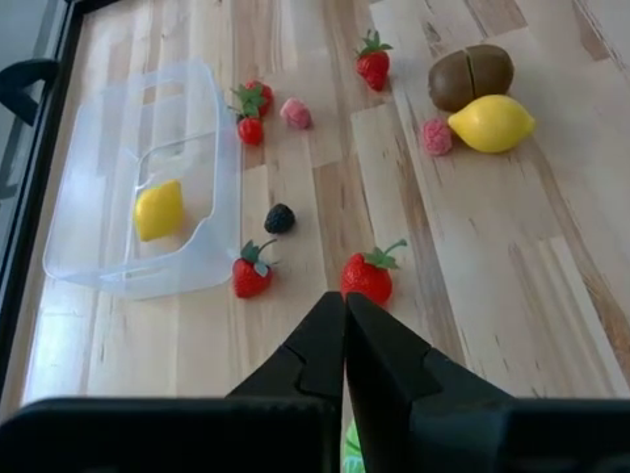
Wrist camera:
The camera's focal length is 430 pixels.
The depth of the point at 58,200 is 0.46 meters.
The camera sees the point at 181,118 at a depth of 0.46 meters.
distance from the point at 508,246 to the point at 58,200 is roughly 0.45 meters
